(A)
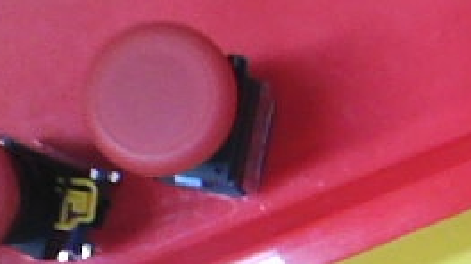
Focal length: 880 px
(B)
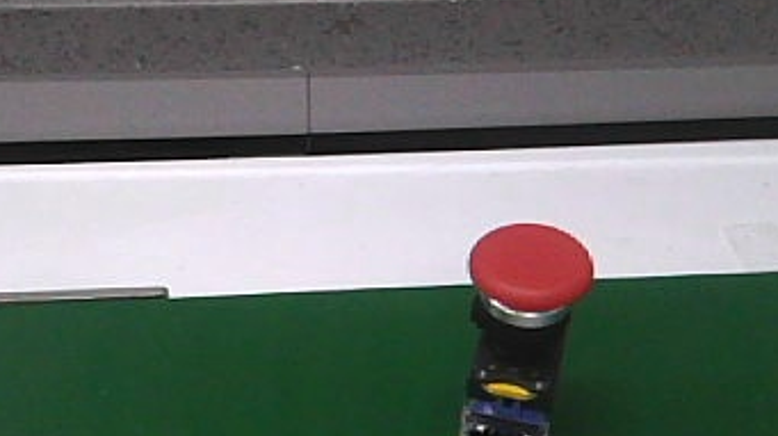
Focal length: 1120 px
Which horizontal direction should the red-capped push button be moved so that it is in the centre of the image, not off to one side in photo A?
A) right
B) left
A
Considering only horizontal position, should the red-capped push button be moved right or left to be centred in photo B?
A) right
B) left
B
